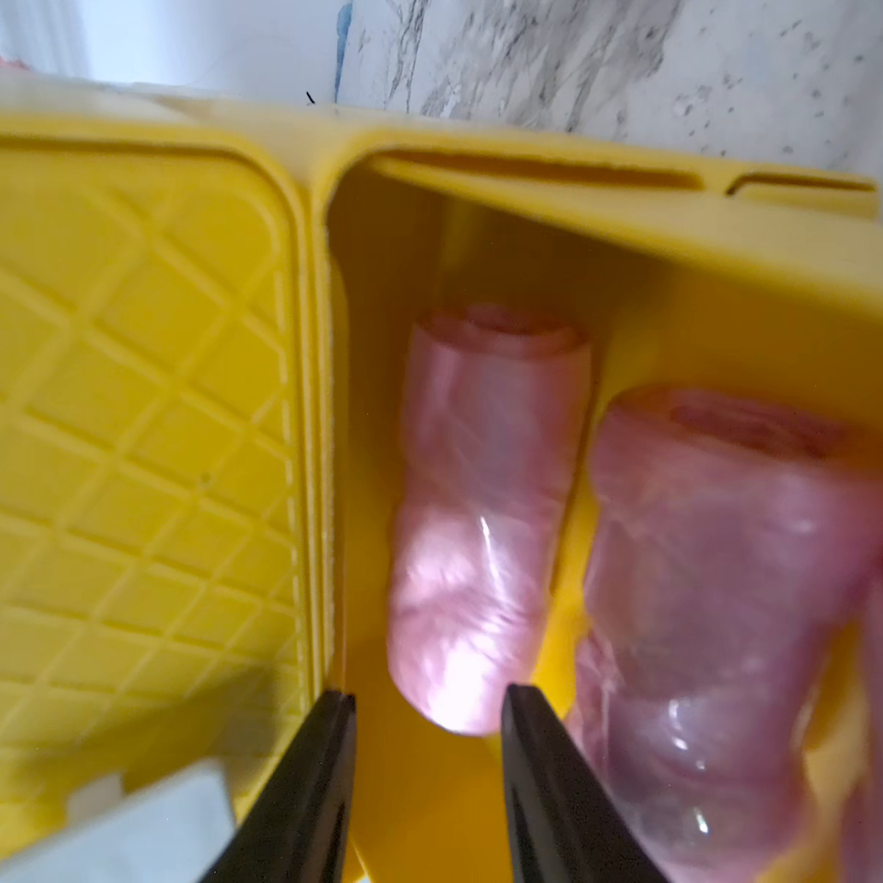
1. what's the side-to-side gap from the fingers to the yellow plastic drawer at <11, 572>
0.045 m left
